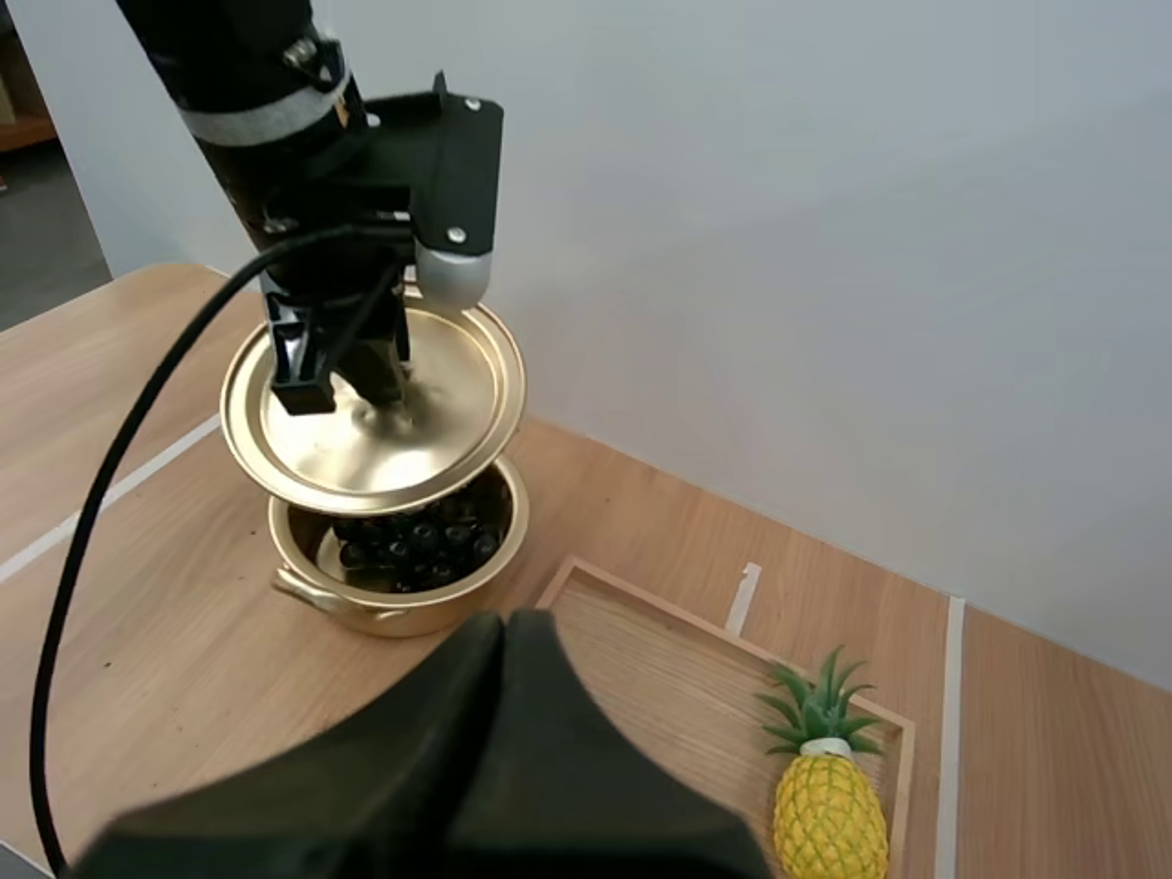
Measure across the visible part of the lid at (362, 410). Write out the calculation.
Actual size ~ 16.9 cm
Endpoints: (228, 444), (524, 370)
Size in the image = sqrt((524 - 228)**2 + (444 - 370)**2) = 305 px
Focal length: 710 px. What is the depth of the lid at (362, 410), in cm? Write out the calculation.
Depth = focal length * actual size / size in the image = 710 * 16.9 / 305 = 39.3 cm
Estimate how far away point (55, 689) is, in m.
0.409
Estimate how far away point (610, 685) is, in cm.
46.6
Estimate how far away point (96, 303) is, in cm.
66.9
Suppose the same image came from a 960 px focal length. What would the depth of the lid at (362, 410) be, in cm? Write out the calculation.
Depth = focal length * actual size / size in the image = 960 * 16.9 / 305 = 53.2 cm
